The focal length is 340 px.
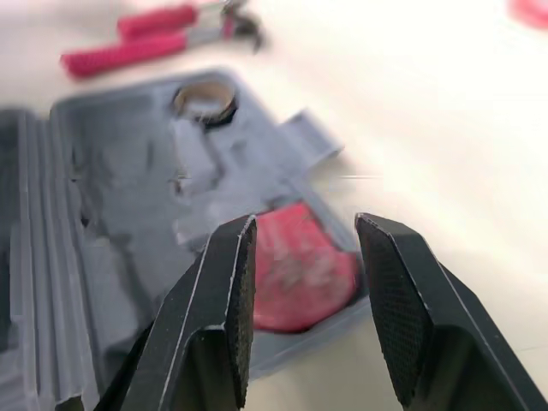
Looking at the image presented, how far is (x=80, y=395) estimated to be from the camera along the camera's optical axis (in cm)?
11.6

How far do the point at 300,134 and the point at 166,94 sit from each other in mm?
100

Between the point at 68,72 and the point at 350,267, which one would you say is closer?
the point at 350,267

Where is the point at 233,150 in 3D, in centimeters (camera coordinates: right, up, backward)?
(-2.5, 3.6, -21.4)

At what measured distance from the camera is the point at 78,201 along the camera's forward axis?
172 mm

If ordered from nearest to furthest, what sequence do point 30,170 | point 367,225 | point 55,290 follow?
1. point 367,225
2. point 55,290
3. point 30,170

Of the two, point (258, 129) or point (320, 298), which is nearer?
point (320, 298)

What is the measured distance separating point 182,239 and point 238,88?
129 mm

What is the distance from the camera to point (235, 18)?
1.047 ft

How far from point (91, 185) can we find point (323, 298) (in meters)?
0.136

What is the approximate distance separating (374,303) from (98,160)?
181 mm

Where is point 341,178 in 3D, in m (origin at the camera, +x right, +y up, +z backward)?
(0.043, 0.018, -0.215)

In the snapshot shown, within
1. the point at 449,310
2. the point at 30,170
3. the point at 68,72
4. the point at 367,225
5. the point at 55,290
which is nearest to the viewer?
the point at 449,310

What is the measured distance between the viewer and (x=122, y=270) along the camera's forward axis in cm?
15.2

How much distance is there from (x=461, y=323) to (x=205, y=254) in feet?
0.164

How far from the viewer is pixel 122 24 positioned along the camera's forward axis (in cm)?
28.6

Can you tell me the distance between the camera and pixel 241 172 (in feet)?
0.663

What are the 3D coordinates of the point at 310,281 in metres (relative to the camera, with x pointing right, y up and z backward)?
(0.016, -0.032, -0.146)

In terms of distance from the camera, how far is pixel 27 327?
0.430ft

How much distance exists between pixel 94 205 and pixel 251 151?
9.4 cm

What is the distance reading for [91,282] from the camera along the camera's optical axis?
5.68 inches

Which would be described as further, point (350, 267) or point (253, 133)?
point (253, 133)

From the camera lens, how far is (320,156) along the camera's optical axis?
8.07 inches
